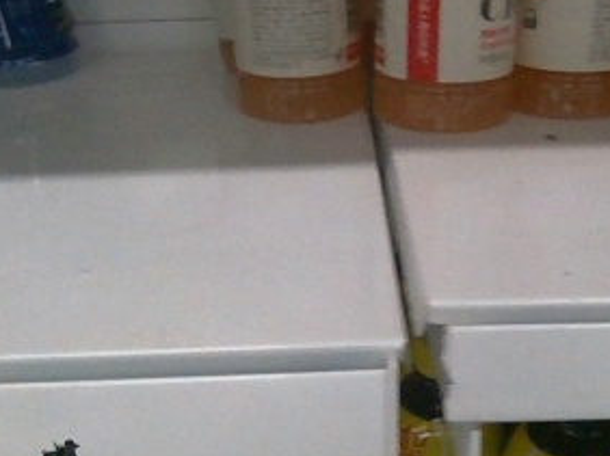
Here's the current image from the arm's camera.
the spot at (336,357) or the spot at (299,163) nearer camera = The spot at (336,357)
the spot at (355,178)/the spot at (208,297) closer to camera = The spot at (208,297)
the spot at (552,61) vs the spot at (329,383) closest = The spot at (329,383)
